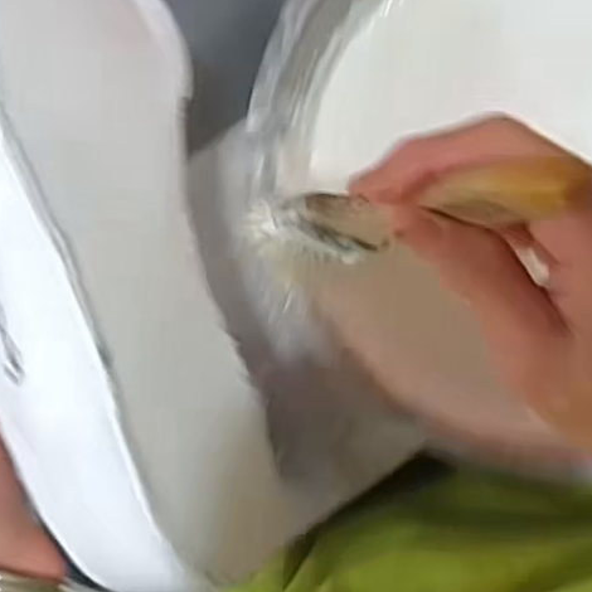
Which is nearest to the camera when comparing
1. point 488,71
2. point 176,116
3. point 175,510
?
point 175,510

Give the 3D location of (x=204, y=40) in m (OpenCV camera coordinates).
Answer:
(-0.062, -0.175, 0.552)

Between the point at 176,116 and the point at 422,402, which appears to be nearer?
the point at 176,116

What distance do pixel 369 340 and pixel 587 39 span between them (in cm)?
23.4

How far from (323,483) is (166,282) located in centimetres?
23.0

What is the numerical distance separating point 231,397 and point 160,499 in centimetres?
5.4

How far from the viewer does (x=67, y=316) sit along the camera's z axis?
297mm

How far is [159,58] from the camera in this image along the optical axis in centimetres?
36.3

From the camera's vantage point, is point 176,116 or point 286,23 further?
point 286,23

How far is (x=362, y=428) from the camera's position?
0.501 metres

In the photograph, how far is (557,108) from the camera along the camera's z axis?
500 mm

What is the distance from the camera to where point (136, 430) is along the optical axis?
0.300 metres

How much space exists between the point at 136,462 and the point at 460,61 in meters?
0.327

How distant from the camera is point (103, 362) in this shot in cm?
29.7

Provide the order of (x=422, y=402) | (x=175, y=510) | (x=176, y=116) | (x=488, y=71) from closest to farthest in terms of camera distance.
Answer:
(x=175, y=510) < (x=176, y=116) < (x=422, y=402) < (x=488, y=71)

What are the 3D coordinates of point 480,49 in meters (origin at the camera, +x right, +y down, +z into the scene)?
(0.115, -0.154, 0.491)

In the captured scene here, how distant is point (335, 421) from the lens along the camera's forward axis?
508 mm

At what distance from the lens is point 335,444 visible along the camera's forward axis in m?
0.509

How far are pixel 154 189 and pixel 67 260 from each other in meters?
0.060

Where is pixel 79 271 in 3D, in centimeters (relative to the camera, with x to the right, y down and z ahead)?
(-7.8, -0.9, 30.0)

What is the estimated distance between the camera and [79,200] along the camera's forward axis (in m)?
0.311

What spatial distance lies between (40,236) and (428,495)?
294 millimetres

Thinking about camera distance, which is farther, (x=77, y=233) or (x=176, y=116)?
(x=176, y=116)
